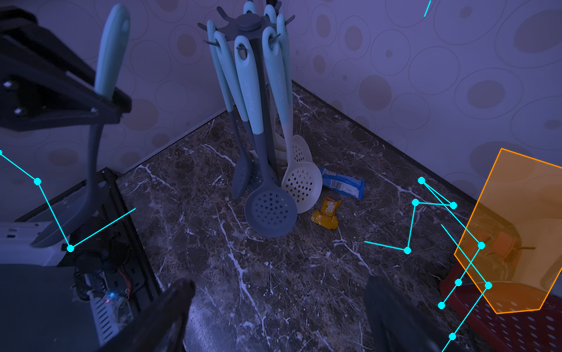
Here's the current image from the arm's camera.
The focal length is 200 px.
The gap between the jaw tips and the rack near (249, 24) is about 22.3 cm.
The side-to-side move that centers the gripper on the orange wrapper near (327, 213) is 11.7 cm to the right.
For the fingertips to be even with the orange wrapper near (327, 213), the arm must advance 34.4 cm.
